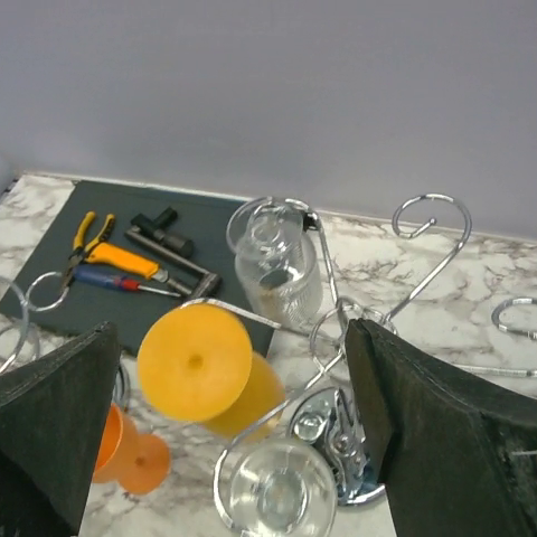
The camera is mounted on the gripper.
Operator: How deep is the orange cup near (133, 459) relative to the fingertips, in the gripper's pointing direction? [millimetres]
Robot: 70 millimeters
Operator: Q: lateral offset of the orange cup near (133, 459) from the end effector's fingertips. [millimetres]
Robot: Left 123 millimeters
